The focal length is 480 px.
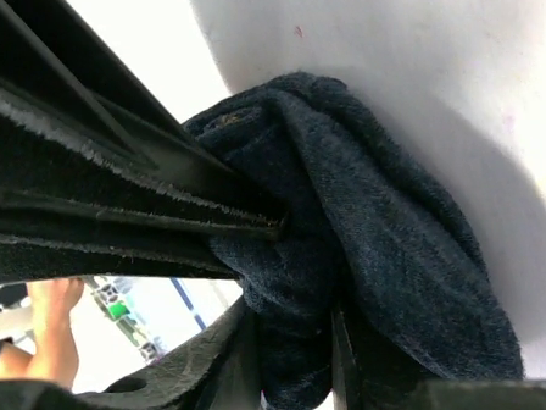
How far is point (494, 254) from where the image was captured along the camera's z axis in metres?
0.09

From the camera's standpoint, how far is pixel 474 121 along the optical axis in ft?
0.26

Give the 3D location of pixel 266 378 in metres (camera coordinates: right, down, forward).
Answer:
(-0.002, 0.045, 0.122)

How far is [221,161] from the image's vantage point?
0.11 metres

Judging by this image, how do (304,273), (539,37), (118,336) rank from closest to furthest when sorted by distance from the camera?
(539,37)
(304,273)
(118,336)

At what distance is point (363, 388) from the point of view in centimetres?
6.9

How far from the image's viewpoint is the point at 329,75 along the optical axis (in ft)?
0.34

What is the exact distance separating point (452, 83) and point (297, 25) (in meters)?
0.04

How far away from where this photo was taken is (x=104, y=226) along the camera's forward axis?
0.09m

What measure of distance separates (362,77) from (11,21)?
65 millimetres

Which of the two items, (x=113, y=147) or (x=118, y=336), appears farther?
(x=118, y=336)

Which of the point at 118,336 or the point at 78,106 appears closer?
the point at 78,106

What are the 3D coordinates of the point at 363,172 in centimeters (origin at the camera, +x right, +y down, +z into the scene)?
(1.8, -0.6, 9.6)

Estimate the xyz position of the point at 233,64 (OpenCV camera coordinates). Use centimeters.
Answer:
(-1.0, -3.8, 13.3)

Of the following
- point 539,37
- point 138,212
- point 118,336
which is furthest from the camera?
point 118,336

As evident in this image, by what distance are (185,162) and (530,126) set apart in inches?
2.69

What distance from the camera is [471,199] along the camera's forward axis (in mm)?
89

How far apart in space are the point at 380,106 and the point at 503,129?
2.7cm

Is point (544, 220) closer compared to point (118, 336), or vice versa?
point (544, 220)

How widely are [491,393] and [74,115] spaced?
0.279 feet

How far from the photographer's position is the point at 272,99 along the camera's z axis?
10.8cm

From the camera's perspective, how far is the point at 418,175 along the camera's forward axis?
0.09 meters
